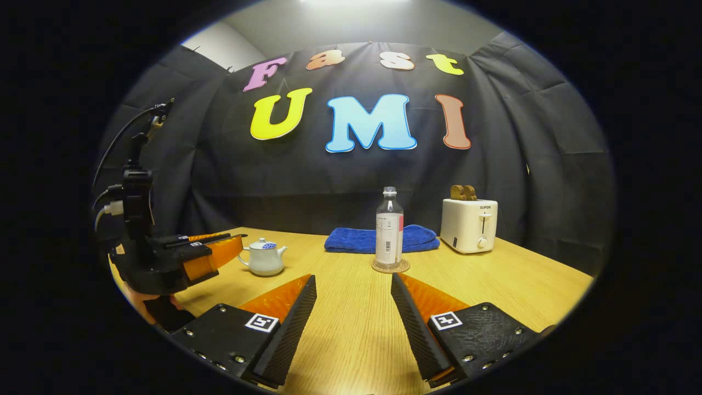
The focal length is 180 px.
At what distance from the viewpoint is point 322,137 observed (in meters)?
0.651

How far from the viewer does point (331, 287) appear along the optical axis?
28.2cm

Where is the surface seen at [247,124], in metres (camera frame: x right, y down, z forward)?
(-0.542, -0.455, 0.695)

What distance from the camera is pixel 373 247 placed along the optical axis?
472mm

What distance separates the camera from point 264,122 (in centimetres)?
66.7

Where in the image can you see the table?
(493, 280)

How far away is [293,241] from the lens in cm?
57.9

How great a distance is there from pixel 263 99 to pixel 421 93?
79.1cm

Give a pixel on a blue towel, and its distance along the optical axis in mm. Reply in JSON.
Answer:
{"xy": [356, 240], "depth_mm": 518}

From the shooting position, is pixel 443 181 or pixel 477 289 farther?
pixel 443 181

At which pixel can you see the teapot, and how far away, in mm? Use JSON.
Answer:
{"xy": [265, 257], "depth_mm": 300}

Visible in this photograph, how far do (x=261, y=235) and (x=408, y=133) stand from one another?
754 millimetres

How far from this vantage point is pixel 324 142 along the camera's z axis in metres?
0.651

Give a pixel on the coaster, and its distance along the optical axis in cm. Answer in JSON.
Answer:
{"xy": [391, 267], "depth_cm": 35.1}

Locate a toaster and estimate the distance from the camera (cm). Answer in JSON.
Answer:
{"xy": [469, 225], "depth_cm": 37.6}

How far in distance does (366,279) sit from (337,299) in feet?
0.303

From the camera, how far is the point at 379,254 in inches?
14.15

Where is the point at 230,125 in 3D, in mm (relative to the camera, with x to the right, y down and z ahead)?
(-648, -459, 665)

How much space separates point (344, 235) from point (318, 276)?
23.6 cm

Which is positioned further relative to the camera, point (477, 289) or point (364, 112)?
point (364, 112)

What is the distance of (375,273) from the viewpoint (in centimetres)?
34.1

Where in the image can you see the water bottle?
(389,230)

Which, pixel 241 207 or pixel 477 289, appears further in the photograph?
pixel 241 207
